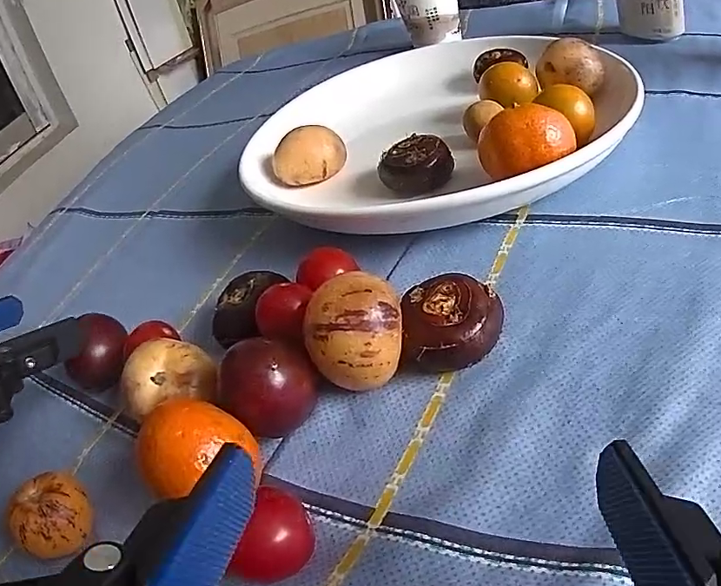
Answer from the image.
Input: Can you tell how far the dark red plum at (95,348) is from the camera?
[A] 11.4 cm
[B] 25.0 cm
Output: [B] 25.0 cm
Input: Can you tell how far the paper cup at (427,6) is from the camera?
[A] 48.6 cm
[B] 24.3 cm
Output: [A] 48.6 cm
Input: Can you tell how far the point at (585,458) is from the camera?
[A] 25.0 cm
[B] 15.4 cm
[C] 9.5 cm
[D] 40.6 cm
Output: [B] 15.4 cm
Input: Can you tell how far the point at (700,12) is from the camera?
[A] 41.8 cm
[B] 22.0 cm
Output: [A] 41.8 cm
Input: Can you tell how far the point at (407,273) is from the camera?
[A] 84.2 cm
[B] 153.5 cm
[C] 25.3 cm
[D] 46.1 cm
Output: [C] 25.3 cm
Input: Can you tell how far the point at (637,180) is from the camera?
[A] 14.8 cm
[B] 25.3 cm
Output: [B] 25.3 cm
